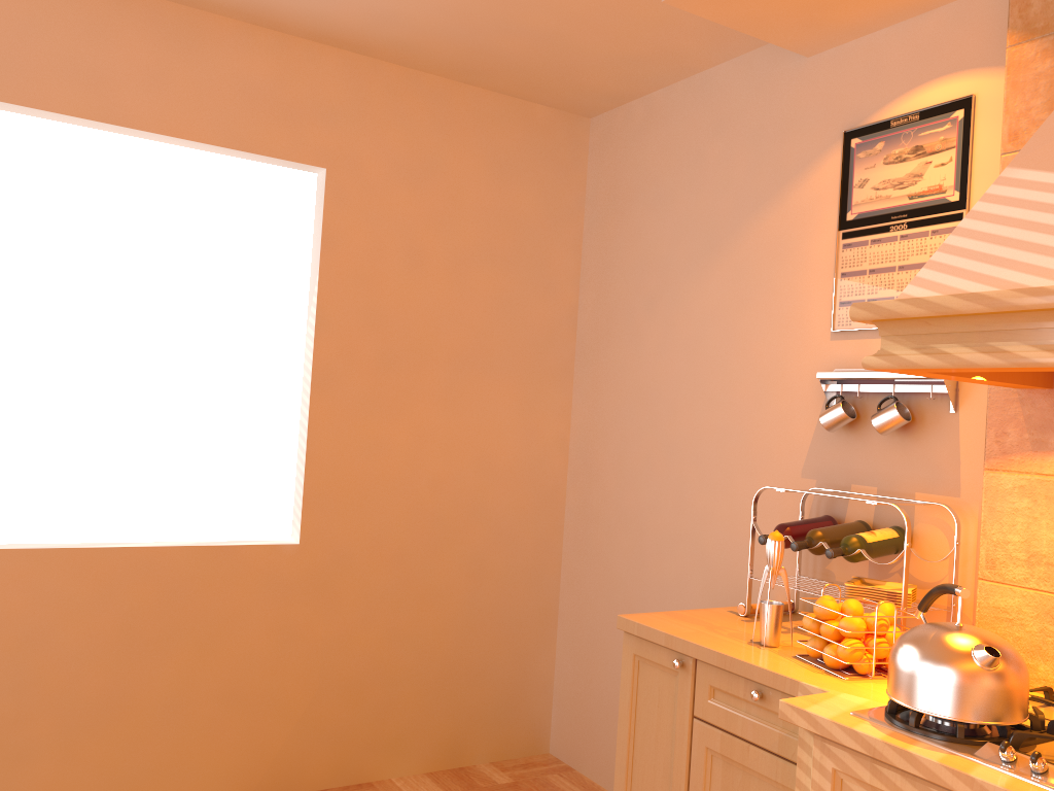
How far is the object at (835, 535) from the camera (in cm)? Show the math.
Opposite edges: (790, 547), (870, 526)
Physical span ≈ 22.7 cm
Span in pixels = sqrt((870 - 790)^2 + (547 - 526)^2) = 83 px
Focal length ≈ 910 px
Depth = focal length * physical span / span in pixels = 910 * 22.7 / 83 = 248.9 cm
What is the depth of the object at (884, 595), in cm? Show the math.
Opposite edges: (844, 594), (916, 597)
Physical span ≈ 18.4 cm
Span in pixels = sqrt((916 - 844)^2 + (597 - 594)^2) = 72 px
Depth = focal length * physical span / span in pixels = 910 * 18.4 / 72 = 232.6 cm
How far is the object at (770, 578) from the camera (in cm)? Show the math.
Opposite edges: (780, 532), (763, 647)
Physical span ≈ 29.2 cm
Span in pixels = sqrt((780 - 763)^2 + (647 - 532)^2) = 116 px
Depth = focal length * physical span / span in pixels = 910 * 29.2 / 116 = 229.1 cm
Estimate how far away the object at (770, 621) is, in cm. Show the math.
Opposite edges: (771, 600), (765, 647)
Physical span ≈ 11.7 cm
Span in pixels = sqrt((771 - 765)^2 + (647 - 600)^2) = 47 px
Depth = focal length * physical span / span in pixels = 910 * 11.7 / 47 = 226.5 cm
